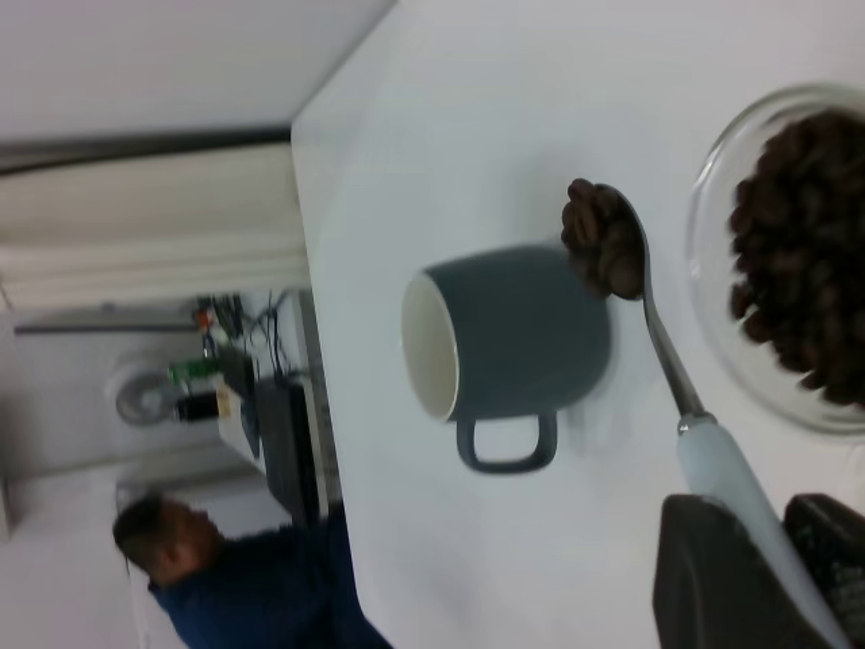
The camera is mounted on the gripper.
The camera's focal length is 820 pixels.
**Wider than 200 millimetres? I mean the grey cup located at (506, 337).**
no

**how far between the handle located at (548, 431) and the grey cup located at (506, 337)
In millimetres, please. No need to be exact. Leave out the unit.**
84

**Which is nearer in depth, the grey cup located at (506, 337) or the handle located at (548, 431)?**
grey cup

